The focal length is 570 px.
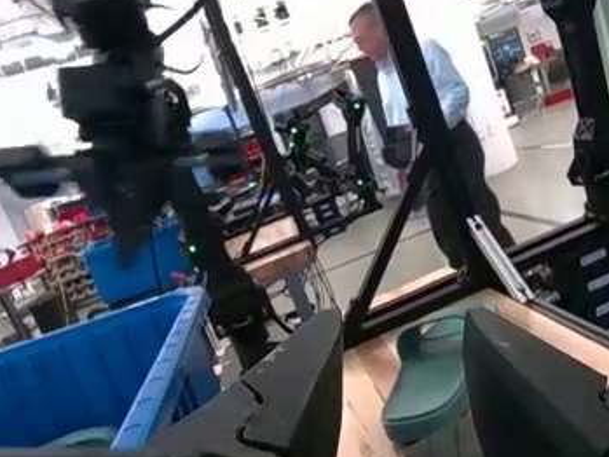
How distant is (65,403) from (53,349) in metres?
0.059

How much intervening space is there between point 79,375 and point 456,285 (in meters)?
0.541

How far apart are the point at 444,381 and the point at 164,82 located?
40.1 cm

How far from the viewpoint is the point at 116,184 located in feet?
1.614

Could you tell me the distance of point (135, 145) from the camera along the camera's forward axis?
1.545 feet

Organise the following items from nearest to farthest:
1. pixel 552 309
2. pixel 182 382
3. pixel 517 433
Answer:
pixel 517 433
pixel 182 382
pixel 552 309

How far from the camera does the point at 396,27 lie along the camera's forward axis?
828 mm

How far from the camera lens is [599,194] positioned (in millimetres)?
889

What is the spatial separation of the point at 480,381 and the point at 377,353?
0.727m

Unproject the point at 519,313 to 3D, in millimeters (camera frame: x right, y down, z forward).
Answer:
(288, 113, 730)

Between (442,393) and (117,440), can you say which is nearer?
(117,440)

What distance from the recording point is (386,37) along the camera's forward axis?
84.4 cm

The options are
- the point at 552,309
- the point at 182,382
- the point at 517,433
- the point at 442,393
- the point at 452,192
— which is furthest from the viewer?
the point at 452,192

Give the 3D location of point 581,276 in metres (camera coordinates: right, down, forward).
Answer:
(0.445, 0.077, 0.863)

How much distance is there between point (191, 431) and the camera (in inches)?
2.42

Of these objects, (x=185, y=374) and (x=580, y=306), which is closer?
(x=185, y=374)

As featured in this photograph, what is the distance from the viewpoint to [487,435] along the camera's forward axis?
8.9 cm

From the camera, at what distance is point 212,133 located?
1.545ft

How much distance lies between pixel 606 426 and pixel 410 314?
0.819m

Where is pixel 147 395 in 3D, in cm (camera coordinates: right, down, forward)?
(-9.3, 10.0, 34.8)

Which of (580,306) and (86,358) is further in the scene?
(580,306)

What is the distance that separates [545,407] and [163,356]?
0.376 meters

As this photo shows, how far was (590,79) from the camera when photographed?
81.1cm
